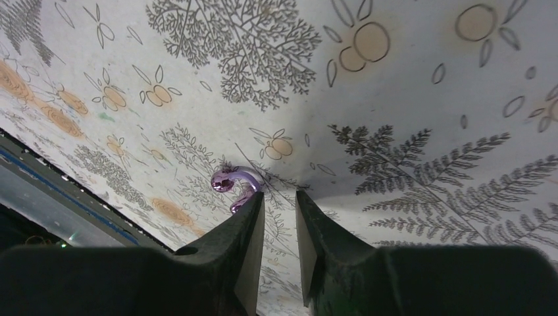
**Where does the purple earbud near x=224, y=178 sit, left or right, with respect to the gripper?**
left

